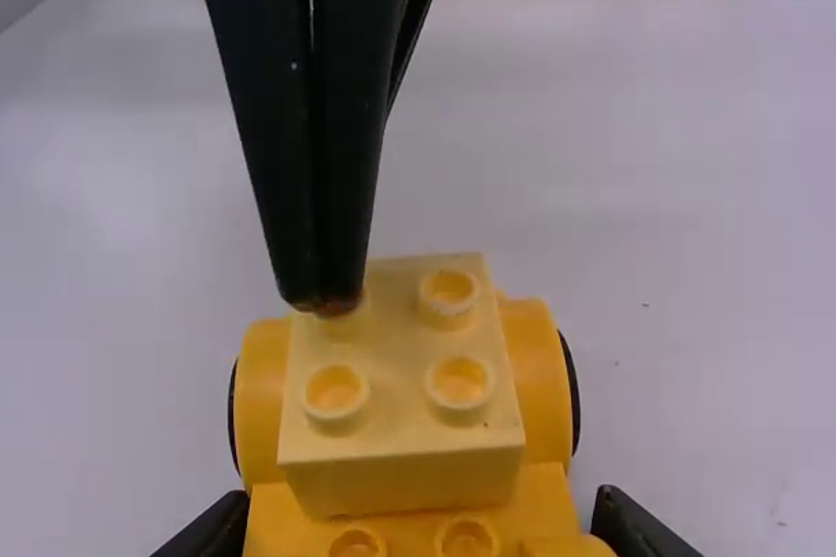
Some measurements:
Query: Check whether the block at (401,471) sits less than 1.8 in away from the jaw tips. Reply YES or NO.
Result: YES.
